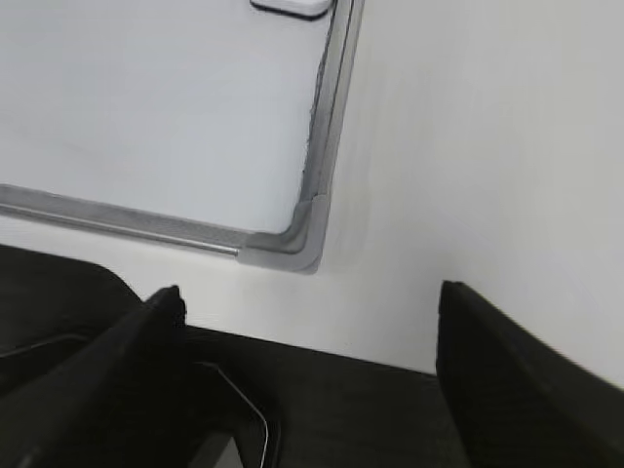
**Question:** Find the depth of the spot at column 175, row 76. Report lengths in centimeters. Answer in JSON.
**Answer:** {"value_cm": 29}

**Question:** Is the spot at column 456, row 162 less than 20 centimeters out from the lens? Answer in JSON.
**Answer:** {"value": false}

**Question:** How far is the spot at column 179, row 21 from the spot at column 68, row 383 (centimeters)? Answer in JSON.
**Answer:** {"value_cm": 27}

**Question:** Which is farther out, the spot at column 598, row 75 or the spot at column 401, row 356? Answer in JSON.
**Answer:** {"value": "spot at column 598, row 75"}

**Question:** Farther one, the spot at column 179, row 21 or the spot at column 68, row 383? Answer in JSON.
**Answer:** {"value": "spot at column 179, row 21"}

